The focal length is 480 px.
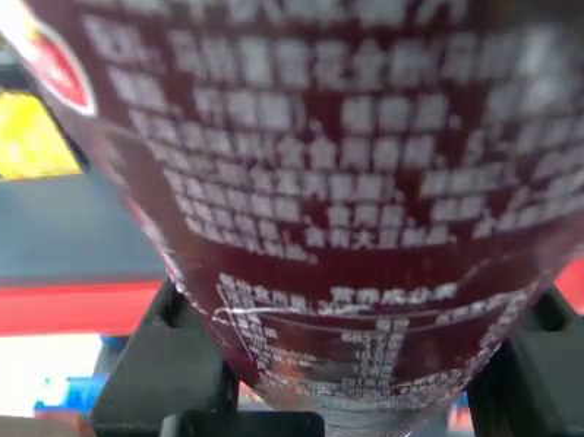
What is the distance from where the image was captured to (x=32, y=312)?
33.9 centimetres

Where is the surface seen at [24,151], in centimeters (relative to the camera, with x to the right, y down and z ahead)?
(-20.9, -5.3, 38.4)

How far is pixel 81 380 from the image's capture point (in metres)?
0.65

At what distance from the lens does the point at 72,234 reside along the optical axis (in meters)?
0.36

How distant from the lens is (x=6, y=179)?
0.41 metres

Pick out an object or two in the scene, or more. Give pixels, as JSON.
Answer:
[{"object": "maroon tube", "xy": [391, 158]}]

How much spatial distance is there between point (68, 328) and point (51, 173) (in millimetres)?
135

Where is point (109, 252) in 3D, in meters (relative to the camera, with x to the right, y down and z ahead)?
(-0.127, 0.024, 0.343)

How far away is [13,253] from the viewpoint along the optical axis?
1.157 ft

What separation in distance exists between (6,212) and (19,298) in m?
0.09

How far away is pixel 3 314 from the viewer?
342mm

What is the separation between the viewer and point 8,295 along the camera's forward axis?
33.4 centimetres

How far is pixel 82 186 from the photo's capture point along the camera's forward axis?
0.40 metres
